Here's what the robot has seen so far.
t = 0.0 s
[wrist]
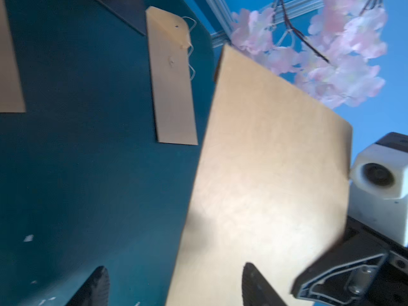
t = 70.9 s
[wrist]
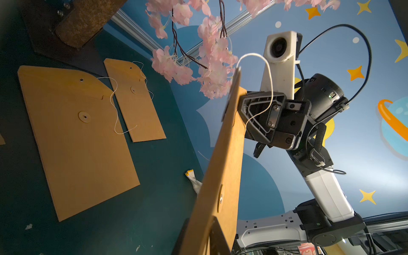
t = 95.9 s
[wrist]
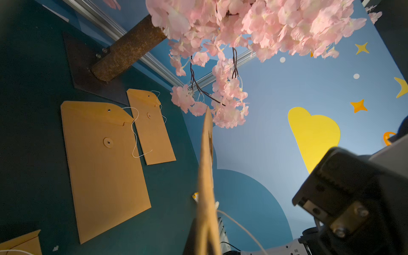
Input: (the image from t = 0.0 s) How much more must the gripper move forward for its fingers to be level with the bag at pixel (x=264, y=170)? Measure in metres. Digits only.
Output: 0.043
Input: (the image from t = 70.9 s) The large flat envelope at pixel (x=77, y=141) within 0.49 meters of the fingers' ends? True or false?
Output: true
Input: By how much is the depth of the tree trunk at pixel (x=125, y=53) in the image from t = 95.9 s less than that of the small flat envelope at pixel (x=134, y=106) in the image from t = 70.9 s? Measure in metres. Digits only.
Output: 0.123
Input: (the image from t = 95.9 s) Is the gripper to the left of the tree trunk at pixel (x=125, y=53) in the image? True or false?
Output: false
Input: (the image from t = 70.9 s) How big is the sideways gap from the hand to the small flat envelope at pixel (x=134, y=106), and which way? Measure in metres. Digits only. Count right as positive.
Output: -0.209
